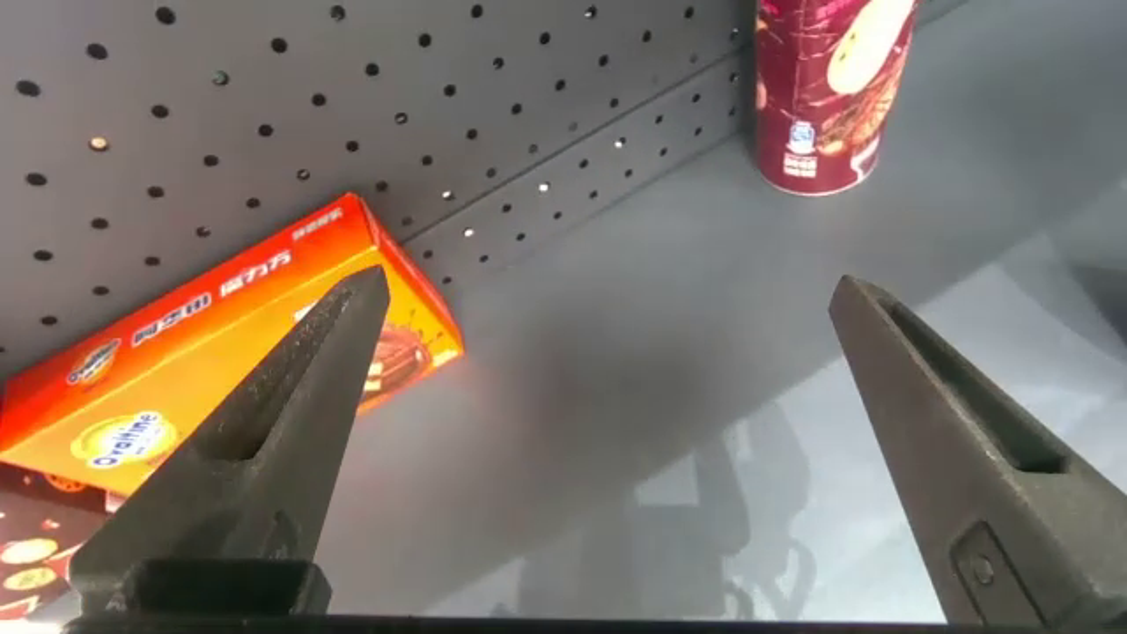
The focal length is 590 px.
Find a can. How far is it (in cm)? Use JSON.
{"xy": [832, 43], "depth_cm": 24.9}
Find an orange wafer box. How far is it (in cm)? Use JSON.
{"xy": [103, 407], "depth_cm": 23.6}
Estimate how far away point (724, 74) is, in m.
0.327
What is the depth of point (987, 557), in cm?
7.9
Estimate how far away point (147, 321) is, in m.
0.249
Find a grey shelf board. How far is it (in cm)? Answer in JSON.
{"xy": [627, 469], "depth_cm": 27.1}
